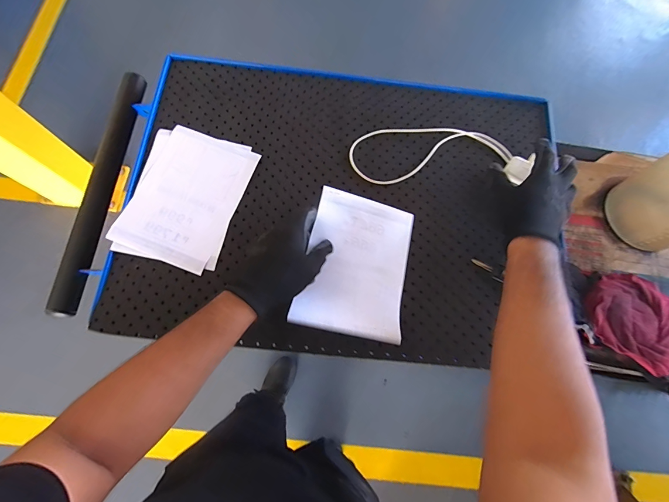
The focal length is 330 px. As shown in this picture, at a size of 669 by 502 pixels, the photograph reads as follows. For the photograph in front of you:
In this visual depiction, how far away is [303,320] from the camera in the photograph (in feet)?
1.392

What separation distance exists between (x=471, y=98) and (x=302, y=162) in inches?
13.10

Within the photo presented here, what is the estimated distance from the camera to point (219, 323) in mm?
368

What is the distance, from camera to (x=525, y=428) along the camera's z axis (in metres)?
0.294

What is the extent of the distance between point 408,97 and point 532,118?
8.86 inches

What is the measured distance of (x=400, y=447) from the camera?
1.273m

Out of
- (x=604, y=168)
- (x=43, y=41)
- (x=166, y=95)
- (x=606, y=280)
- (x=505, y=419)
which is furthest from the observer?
(x=43, y=41)

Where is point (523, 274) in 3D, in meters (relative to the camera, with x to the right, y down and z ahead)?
(0.213, 0.027, 0.372)

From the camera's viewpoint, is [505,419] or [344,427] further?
[344,427]

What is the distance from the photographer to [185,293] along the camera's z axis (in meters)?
0.462

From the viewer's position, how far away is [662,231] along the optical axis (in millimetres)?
618

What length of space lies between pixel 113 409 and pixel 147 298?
0.549ft

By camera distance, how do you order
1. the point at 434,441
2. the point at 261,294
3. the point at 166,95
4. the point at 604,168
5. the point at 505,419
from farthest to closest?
the point at 434,441 > the point at 604,168 > the point at 166,95 > the point at 261,294 > the point at 505,419

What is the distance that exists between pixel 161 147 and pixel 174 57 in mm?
177

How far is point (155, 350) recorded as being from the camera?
35.8 cm

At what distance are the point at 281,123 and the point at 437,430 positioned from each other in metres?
1.231

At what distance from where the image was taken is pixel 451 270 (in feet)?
1.575

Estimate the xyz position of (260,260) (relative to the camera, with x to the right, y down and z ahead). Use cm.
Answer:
(-9.2, 1.1, 40.8)

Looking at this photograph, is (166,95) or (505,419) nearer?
(505,419)

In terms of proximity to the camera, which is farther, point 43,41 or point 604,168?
point 43,41

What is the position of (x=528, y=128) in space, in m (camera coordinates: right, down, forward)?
(0.343, -0.217, 0.583)

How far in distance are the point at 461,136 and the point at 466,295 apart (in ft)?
0.921

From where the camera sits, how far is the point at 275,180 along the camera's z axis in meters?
0.525
